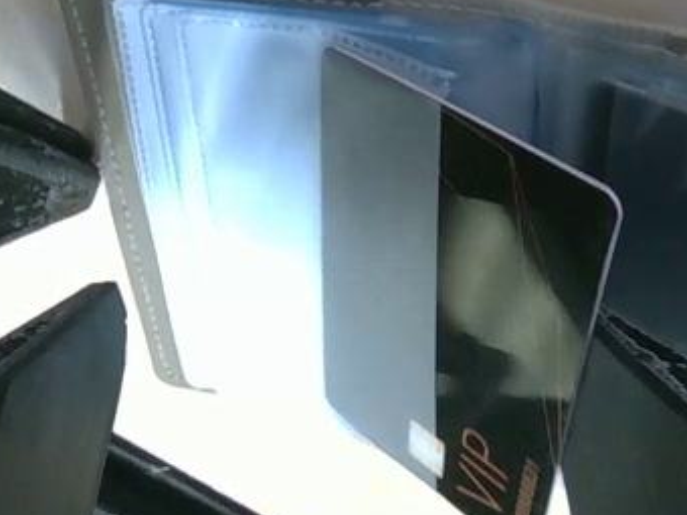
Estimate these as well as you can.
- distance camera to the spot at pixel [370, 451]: 20.7 cm
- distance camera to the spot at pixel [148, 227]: 18.1 cm
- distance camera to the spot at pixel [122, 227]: 18.5 cm
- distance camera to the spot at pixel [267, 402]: 20.9 cm
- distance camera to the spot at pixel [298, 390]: 19.9 cm
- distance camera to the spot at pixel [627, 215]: 13.8 cm
